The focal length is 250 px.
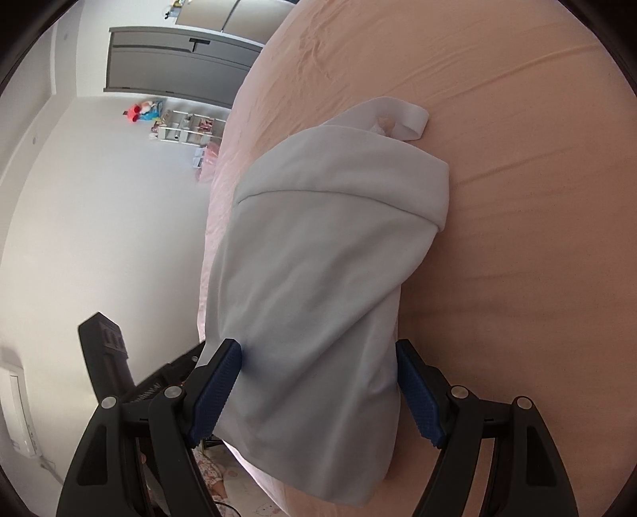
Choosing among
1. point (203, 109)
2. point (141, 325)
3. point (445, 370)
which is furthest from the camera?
point (203, 109)

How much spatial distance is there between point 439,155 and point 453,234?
0.040 m

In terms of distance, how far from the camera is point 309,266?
103mm

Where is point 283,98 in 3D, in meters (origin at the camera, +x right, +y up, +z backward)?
(-0.057, 0.276, -0.306)

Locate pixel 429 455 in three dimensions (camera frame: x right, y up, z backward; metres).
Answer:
(0.055, -0.091, -0.086)

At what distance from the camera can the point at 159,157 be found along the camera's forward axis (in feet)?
5.647

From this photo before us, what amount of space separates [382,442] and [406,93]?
0.194 metres

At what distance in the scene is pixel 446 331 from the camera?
0.090m

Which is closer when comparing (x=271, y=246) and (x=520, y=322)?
(x=520, y=322)

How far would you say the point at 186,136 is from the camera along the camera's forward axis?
1834mm

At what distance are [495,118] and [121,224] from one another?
2.211 m

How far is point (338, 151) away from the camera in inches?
4.03

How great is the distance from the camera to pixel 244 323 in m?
0.117

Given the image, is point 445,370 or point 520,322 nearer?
point 520,322

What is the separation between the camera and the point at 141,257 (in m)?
1.524

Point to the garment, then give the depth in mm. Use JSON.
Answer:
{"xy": [327, 259], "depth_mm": 100}

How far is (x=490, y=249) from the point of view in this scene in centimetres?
7.6

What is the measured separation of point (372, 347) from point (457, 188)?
0.254ft
